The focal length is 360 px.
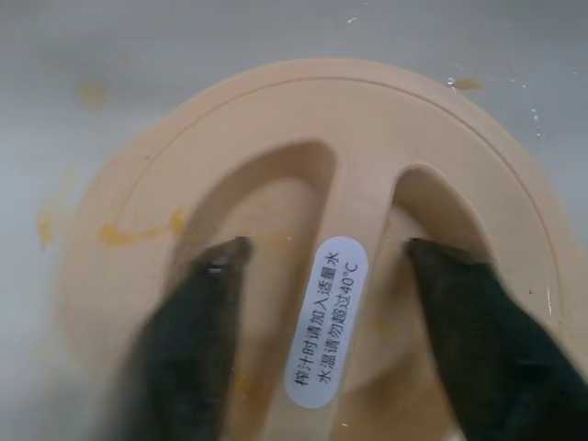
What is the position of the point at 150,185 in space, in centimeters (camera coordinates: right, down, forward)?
(-4.0, -1.0, 10.0)

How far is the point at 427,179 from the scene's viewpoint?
0.100 metres

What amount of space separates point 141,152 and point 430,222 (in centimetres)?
8.6

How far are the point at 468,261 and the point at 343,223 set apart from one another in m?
0.033

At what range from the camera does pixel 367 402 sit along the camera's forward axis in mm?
92

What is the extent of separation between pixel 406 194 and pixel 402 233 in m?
0.012

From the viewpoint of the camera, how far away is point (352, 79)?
4.14 inches

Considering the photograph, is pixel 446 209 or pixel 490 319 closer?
pixel 490 319

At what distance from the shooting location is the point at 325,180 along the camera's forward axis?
102mm

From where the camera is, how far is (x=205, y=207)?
0.102 metres

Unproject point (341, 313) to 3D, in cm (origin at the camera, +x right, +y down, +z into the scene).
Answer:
(1.1, 2.2, 8.6)

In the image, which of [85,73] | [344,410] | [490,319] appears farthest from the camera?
[85,73]

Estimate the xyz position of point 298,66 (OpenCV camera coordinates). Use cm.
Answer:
(0.1, -4.6, 10.7)

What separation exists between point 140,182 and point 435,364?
0.298 feet

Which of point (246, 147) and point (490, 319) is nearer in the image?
point (490, 319)

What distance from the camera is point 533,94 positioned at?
0.114m

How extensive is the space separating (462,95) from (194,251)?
3.85 inches

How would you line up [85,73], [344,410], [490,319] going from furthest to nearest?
1. [85,73]
2. [344,410]
3. [490,319]

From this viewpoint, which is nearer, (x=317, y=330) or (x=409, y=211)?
(x=317, y=330)

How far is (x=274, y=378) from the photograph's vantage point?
0.090 meters

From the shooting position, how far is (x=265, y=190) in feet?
0.366

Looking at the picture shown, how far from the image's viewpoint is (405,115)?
10.2 cm

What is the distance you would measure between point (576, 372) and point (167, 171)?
0.101 metres
